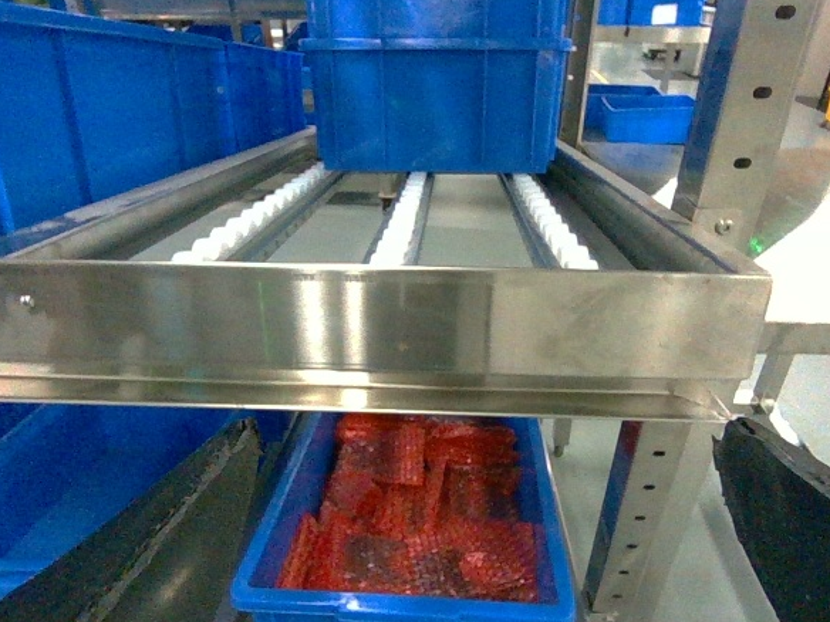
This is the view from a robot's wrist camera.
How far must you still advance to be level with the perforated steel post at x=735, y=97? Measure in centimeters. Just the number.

33.9

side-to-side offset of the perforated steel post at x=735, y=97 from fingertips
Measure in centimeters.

19.5 to the right

